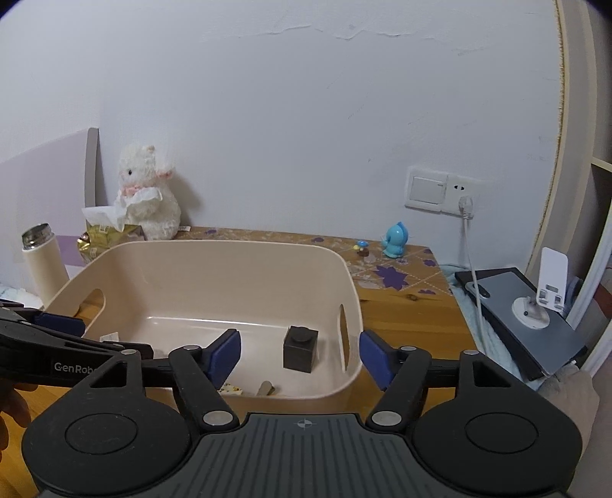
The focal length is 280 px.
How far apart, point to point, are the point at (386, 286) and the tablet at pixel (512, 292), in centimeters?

32.4 cm

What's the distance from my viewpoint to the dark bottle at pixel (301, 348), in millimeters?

285 mm

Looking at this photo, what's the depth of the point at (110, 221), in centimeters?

46.1 cm

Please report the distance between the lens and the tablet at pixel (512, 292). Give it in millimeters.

506 mm

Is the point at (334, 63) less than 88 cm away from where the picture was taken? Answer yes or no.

Yes

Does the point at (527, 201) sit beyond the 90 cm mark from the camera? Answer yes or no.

No

